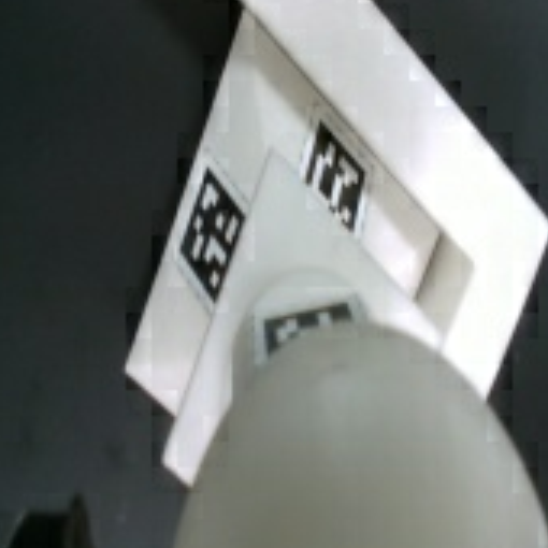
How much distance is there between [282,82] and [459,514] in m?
0.12

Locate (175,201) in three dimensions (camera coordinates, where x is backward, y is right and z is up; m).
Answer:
(-0.190, -0.037, 0.015)

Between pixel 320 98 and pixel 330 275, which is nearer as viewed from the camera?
pixel 330 275

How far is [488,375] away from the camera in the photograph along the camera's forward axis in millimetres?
178

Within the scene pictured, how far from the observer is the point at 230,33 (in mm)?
184

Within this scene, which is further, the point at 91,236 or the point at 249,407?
the point at 91,236

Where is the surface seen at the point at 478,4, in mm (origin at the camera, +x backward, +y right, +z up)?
(-189, 76, 56)

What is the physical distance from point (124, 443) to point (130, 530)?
0.070 feet

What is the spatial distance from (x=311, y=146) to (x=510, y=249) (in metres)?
0.07

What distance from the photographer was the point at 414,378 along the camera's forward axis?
0.08m

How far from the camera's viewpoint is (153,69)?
184 millimetres

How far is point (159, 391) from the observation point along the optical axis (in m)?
0.19

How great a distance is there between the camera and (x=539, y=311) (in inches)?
8.18

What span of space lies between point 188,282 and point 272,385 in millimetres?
103

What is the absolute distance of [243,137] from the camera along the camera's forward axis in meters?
0.17

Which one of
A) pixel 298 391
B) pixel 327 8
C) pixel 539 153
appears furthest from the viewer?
pixel 539 153

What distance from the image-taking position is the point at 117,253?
0.628 feet

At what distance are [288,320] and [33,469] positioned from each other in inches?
5.24

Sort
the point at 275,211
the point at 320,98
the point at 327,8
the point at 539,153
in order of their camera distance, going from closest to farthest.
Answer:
1. the point at 275,211
2. the point at 327,8
3. the point at 320,98
4. the point at 539,153

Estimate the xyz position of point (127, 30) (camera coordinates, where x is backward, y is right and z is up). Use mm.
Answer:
(-181, -52, 48)

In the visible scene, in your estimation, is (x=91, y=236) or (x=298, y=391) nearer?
(x=298, y=391)

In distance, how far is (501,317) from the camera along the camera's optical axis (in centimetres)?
17.5

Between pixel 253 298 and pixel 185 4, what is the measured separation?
81 mm
